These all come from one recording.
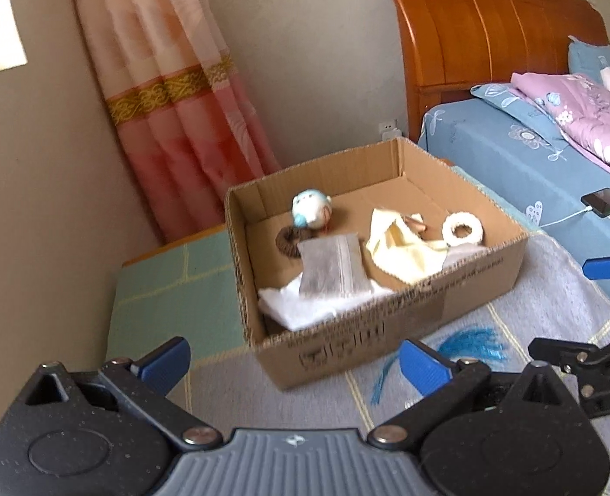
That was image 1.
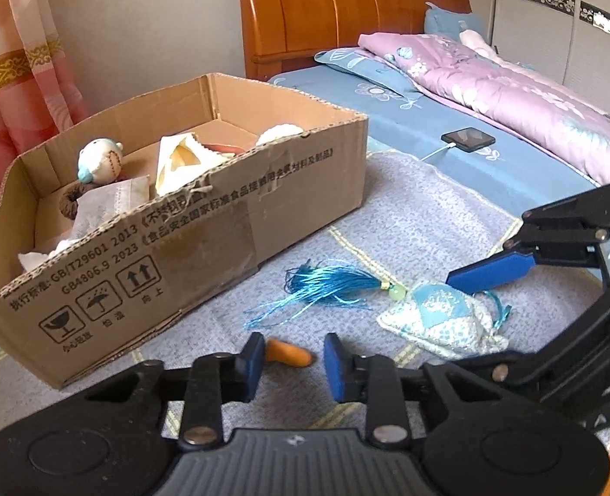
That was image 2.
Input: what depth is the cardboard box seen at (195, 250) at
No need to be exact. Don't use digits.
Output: Sixteen centimetres.
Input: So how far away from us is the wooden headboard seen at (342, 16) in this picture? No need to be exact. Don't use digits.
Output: One hundred three centimetres.
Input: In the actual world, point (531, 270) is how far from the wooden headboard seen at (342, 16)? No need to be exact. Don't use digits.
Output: One hundred twenty-five centimetres.
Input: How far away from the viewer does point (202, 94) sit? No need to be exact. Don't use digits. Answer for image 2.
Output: Thirty-five centimetres.
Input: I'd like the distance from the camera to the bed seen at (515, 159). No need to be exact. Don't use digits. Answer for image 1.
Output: Sixty-nine centimetres.
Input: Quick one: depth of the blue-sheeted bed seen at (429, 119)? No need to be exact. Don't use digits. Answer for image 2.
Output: Seventy-two centimetres.
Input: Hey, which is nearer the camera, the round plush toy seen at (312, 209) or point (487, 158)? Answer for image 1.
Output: The round plush toy seen at (312, 209).
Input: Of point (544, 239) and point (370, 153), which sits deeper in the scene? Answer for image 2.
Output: Point (370, 153).
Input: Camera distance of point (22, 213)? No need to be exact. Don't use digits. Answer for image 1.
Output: Twenty-five centimetres.
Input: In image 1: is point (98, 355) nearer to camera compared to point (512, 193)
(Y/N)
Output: Y.
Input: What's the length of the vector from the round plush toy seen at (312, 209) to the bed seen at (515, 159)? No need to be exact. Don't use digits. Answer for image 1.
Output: Sixty-six centimetres.
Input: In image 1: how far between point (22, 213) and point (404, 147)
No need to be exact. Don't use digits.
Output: Forty-nine centimetres.
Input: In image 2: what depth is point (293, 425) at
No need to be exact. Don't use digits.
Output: Thirteen centimetres.
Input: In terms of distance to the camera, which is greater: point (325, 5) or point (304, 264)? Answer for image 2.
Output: Point (325, 5).
